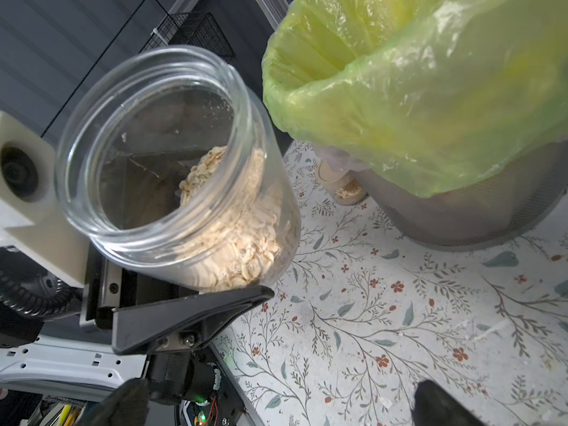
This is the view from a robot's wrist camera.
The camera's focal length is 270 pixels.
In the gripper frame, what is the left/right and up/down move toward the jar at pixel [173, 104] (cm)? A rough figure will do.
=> left: 5 centimeters; up: 8 centimeters
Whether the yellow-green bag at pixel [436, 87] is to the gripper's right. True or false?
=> true
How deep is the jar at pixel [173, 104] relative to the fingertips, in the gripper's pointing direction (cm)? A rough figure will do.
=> 7 centimeters
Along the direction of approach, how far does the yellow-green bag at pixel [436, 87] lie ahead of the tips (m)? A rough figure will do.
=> 0.12 meters
